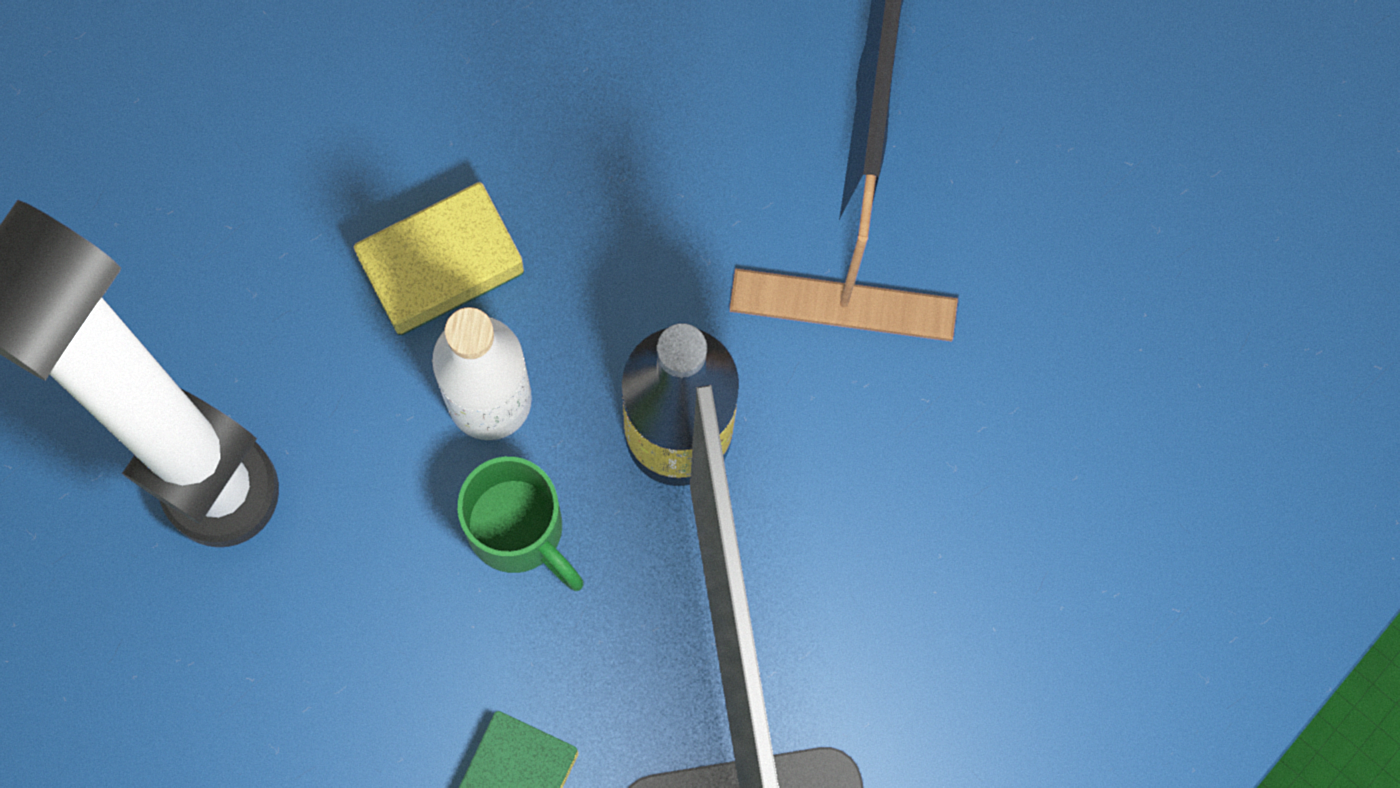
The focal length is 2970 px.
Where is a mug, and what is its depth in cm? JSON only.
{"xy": [514, 519], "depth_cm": 209.2}
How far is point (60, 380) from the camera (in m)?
1.590
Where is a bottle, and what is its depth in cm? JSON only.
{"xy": [672, 399], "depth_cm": 188.0}
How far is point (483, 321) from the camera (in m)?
1.886
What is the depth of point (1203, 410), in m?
2.117
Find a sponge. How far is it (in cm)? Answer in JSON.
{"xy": [439, 258], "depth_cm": 208.8}
